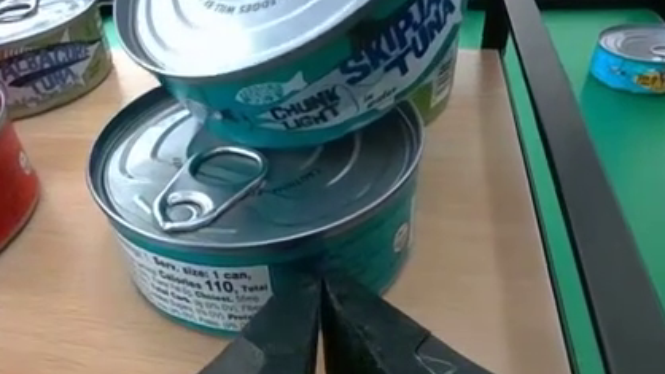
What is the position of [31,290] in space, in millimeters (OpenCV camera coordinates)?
(-84, 29, 134)

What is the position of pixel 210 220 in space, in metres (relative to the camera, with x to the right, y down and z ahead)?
(-0.027, 0.007, 0.110)

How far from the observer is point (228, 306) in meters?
0.115

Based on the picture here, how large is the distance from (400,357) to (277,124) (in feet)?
0.178

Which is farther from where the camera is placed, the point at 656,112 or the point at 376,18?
the point at 656,112

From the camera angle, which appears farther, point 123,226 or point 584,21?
point 584,21

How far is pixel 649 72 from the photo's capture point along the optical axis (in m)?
0.481

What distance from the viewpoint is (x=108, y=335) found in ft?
0.404

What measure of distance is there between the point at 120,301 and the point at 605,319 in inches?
4.33

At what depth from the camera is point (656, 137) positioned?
44.2cm

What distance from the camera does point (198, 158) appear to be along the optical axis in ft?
0.414

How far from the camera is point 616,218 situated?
0.341 feet

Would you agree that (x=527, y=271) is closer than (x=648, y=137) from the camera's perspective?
Yes

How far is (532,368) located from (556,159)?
4.6 cm

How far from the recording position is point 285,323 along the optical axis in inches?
3.04

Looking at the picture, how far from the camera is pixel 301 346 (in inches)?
2.77

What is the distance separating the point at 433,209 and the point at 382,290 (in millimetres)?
37

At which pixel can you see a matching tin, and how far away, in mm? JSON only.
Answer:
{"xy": [266, 228], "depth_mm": 108}

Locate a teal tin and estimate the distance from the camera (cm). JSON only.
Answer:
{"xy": [291, 13], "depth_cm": 9.8}
